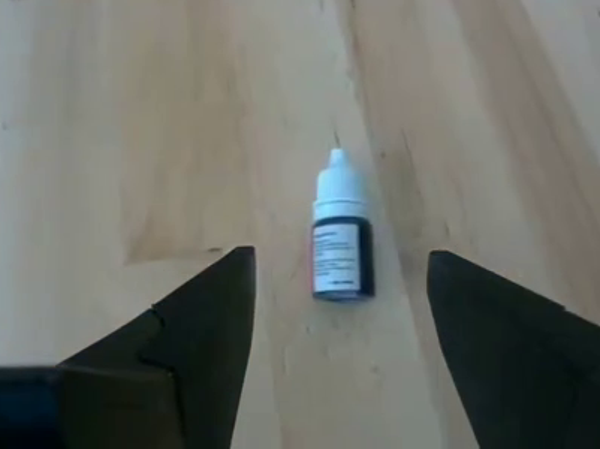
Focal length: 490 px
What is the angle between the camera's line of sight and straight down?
15°
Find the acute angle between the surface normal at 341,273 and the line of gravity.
12°
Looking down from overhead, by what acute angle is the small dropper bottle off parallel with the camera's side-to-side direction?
90°
